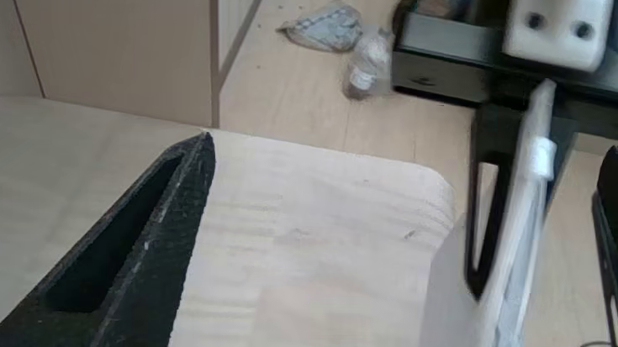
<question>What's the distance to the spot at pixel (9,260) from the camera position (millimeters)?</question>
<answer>326 mm</answer>
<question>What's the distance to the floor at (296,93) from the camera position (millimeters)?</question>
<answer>1569 mm</answer>
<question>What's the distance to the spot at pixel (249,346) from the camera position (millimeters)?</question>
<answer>302 mm</answer>
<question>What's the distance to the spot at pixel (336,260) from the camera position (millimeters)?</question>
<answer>345 mm</answer>
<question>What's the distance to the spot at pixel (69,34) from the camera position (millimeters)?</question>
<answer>369 mm</answer>
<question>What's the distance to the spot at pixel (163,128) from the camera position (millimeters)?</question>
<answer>410 mm</answer>
